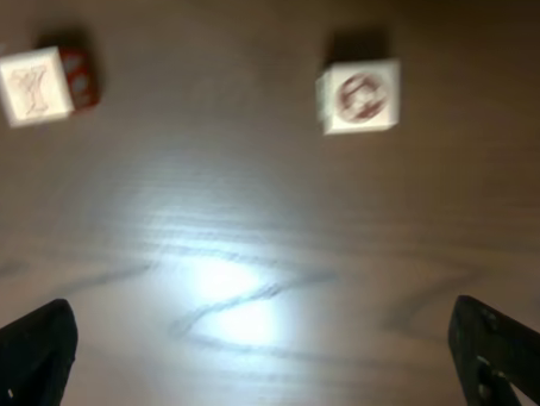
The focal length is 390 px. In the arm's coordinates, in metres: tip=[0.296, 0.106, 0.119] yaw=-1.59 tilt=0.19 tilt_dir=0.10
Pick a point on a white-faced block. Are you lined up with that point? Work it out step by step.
White-faced block: at (359, 94)
Spot straight below the gripper: (260, 198)
Gap right in the image ≈ 0.045 m
Gap up in the image ≈ 0.058 m
Image right, in the arm's axes = (cos(yaw), sin(yaw)) = (cos(-1.59), sin(-1.59)) = (-0.019, -1.000)
Image up, in the arm's axes = (-sin(yaw), cos(yaw)) = (1.000, -0.019)
Move = gap right · image right + gap up · image up = 0.045 · (-0.019, -1.000) + 0.058 · (1.000, -0.019) = (0.057, -0.046) m
New position = tip + move = (0.296, 0.106) + (0.057, -0.046) = (0.353, 0.060) m
Length of the move = √(0.057² + (-0.046)²) = 0.073 m
Lined up (within 0.02 m)? 0.073 ≥ 0.02, so no
